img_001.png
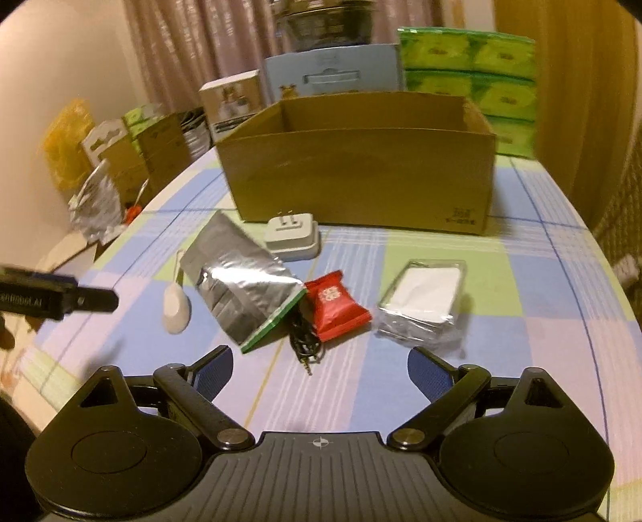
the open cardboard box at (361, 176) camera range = 32.5 centimeters.
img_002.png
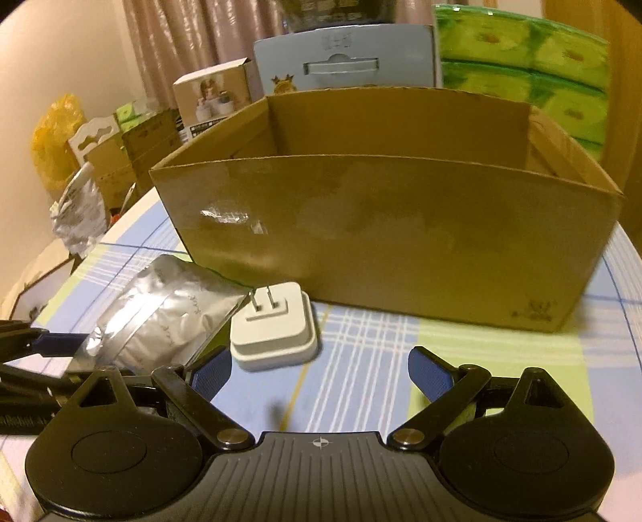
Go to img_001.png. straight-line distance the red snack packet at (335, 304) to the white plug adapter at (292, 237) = 11.3 centimeters.
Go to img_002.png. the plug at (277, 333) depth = 20.1 centimeters.
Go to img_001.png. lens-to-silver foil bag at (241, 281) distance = 26.9 centimeters.
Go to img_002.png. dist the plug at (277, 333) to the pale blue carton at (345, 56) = 39.2 centimeters.
